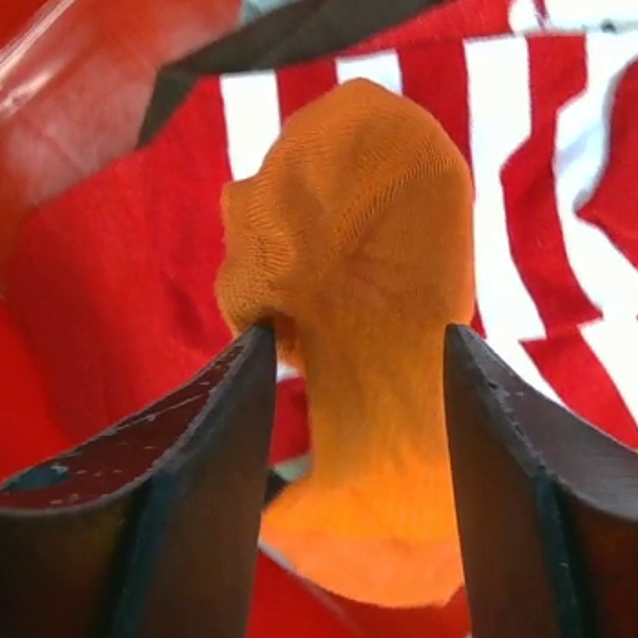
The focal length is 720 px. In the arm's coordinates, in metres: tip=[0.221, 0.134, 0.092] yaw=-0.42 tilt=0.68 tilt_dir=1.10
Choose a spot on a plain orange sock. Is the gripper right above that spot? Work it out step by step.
Plain orange sock: pixel (352, 219)
Where the gripper would land: (359, 339)
Gap right in the picture ≈ -0.001 m
Gap up in the picture ≈ 0.027 m
Picture right, in the arm's axes = (cos(yaw), sin(yaw)) = (cos(-0.42), sin(-0.42)) = (0.913, -0.408)
Picture up, in the arm's axes = (-sin(yaw), cos(yaw)) = (0.408, 0.913)
Move = gap right × picture right + gap up × picture up = -0.001 × (0.913, -0.408) + 0.027 × (0.408, 0.913) = (0.010, 0.025) m
Target = tip + move = (0.221, 0.134) + (0.010, 0.025) = (0.231, 0.159) m
Distance to move = √(0.010² + 0.025²) = 0.027 m
Lined up (within 0.02 m)? 0.027 ≥ 0.02, so no
